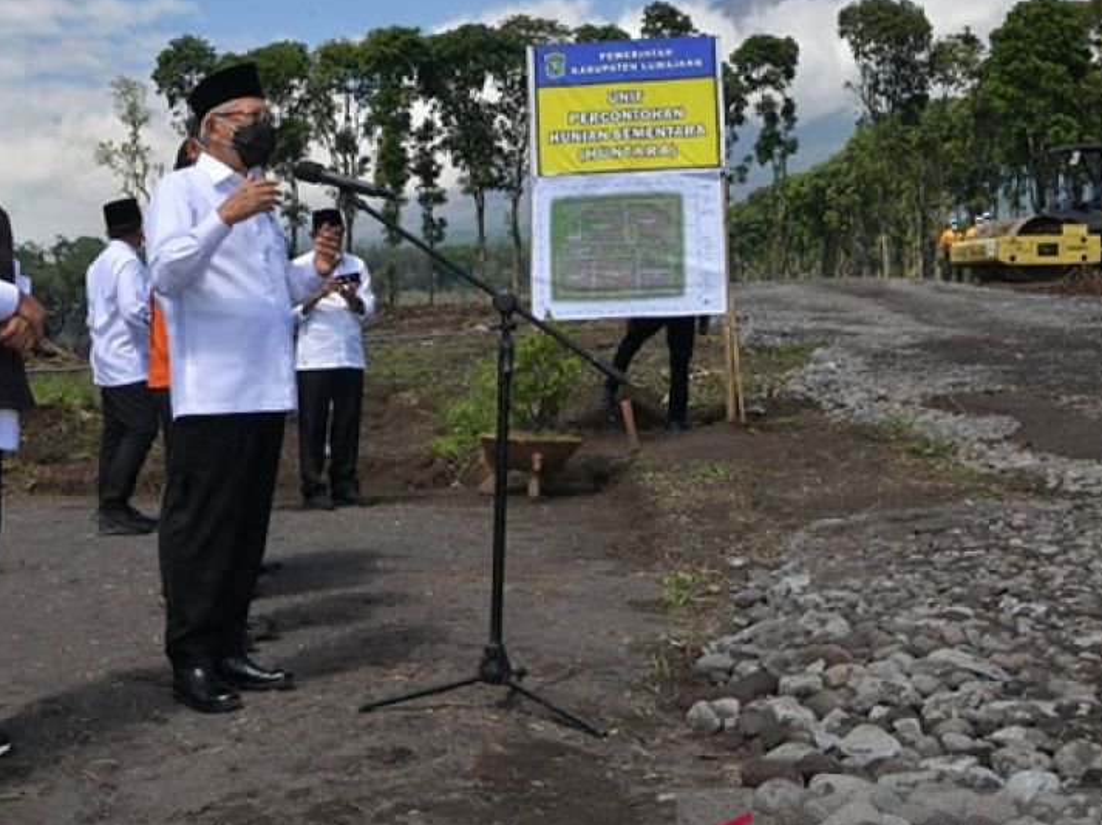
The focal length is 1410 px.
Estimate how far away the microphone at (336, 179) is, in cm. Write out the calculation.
Opposite edges: (291, 168), (396, 195)
Physical size across the line of sight ≈ 31.7 cm
Apparent size = sqrt((396 - 291)^2 + (195 - 168)^2) = 108 px
Depth = focal length * physical size / apparent size = 1410 * 31.7 / 108 = 413.9 cm
